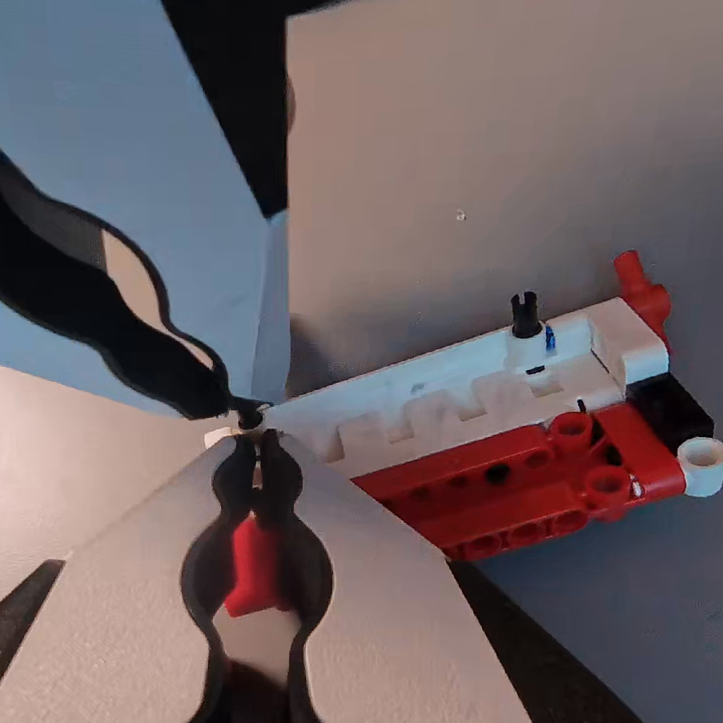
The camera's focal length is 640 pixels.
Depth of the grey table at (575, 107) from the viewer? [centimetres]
19.4
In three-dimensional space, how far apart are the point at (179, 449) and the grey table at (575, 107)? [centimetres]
13.4
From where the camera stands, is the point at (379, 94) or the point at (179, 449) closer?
point at (179, 449)
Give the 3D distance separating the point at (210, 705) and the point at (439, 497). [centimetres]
7.8
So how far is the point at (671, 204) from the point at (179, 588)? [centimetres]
14.7
